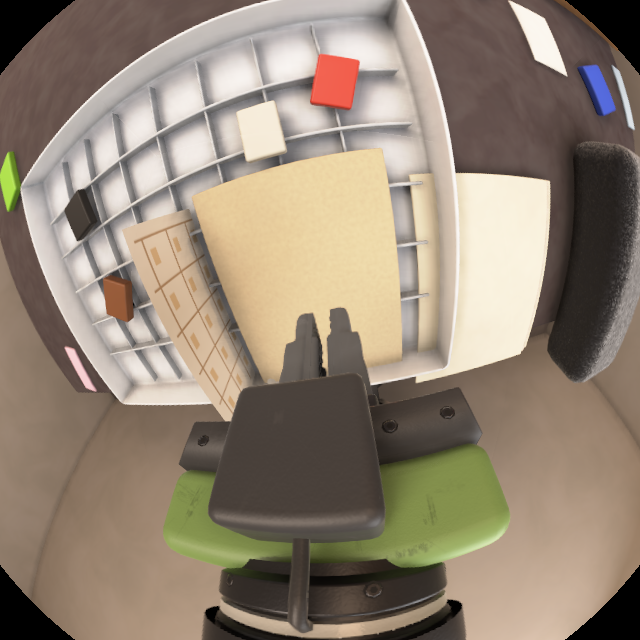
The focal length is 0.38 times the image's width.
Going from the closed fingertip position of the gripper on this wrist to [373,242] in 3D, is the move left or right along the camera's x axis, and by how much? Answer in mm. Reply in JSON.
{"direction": "right", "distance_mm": 51}

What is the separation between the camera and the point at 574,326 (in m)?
0.251

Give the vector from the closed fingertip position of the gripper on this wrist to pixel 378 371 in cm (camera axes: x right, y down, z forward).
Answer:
(7.5, 6.3, 15.7)

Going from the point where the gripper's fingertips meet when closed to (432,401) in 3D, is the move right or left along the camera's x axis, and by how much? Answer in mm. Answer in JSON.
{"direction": "right", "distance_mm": 31}

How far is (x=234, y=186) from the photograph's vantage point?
0.675 feet

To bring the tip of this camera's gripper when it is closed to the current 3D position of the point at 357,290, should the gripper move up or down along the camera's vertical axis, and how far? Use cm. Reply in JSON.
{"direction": "up", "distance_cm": 3.8}

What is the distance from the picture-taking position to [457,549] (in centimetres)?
2.9

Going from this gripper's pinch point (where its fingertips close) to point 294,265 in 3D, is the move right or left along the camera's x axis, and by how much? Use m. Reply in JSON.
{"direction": "left", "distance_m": 0.031}

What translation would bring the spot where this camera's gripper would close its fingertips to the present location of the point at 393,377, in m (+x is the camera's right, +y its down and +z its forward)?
(0.091, 0.069, 0.141)

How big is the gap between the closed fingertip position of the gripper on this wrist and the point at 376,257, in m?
0.126

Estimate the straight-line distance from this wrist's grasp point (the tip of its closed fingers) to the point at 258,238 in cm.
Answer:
13.6

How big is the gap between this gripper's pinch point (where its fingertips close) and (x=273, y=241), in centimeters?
12.8

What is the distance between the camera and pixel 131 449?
3.649 ft

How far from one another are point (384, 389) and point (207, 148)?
4.247ft

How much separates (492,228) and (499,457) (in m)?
1.035

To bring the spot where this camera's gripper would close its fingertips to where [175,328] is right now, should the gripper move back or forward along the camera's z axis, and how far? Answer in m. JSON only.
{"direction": "forward", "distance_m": 0.038}

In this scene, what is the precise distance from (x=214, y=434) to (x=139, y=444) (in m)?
1.772

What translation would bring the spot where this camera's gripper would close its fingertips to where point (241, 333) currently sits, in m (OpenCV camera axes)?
(-0.103, 0.011, 0.138)

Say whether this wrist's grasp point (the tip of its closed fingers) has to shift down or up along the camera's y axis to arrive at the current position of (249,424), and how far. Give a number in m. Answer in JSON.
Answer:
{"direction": "down", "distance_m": 0.017}

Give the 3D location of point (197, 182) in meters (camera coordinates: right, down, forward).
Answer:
(-0.139, -0.156, 0.221)
